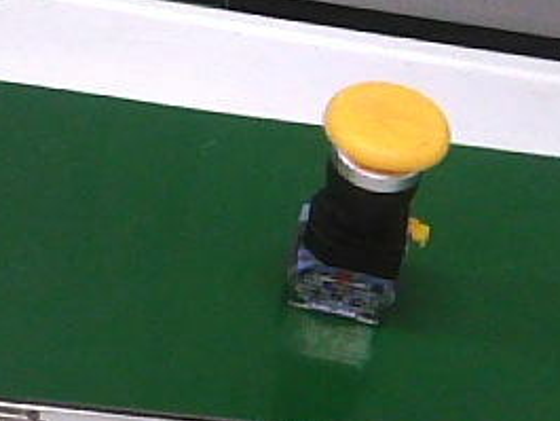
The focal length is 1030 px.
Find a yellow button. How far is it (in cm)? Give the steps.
Position in the image: (383, 125)
Edge pixels: (326, 129), (449, 129)
Size in pixels = 449 - 326 = 123 px
Actual size: about 3.7 cm
Distance from the camera = focal length * actual size / size in pixels = 1030 * 3.7 / 123 = 31.0 cm
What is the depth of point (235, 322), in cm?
34.2
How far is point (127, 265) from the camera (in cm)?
35.2
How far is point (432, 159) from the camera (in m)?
0.300
